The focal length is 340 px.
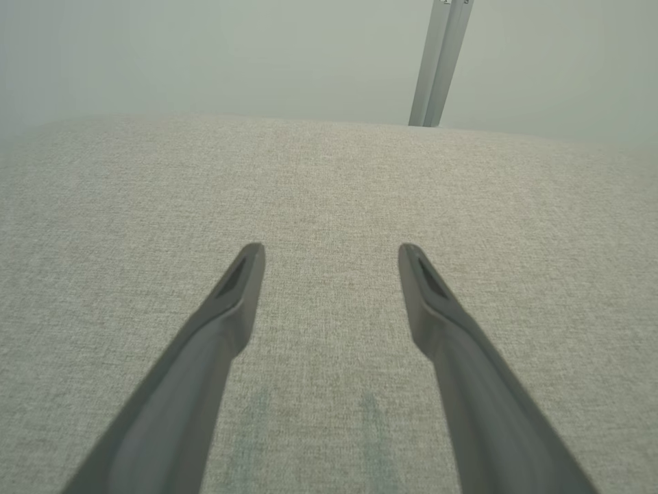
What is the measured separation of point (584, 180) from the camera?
11.34 inches

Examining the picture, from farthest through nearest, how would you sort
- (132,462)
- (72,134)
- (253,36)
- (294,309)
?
(253,36)
(72,134)
(294,309)
(132,462)

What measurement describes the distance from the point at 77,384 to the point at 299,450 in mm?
98

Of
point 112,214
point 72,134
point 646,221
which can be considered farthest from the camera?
point 72,134

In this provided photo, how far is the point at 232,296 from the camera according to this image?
0.279ft

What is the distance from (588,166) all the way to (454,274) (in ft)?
0.747

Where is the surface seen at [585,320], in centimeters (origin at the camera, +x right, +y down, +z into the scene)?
(13.5, 3.9, 17.8)

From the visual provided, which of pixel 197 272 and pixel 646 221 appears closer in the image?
pixel 197 272

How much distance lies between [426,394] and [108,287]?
0.542 ft

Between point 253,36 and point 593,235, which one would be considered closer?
point 593,235

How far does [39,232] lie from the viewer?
0.198 metres

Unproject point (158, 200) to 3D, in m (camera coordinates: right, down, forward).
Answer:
(-0.117, -0.032, 0.226)

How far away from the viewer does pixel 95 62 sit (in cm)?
56.5

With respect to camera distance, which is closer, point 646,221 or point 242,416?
point 242,416

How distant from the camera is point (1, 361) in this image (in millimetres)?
142

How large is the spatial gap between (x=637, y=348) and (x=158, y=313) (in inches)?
9.44

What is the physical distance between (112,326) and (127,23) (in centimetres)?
60.4

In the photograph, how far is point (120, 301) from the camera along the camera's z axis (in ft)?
0.548

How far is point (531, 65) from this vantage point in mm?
615

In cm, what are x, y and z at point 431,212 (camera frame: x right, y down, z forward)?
(7.1, -2.4, 23.5)

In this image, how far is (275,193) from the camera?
24.0 centimetres

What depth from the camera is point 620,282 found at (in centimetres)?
19.9

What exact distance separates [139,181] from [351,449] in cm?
22.5
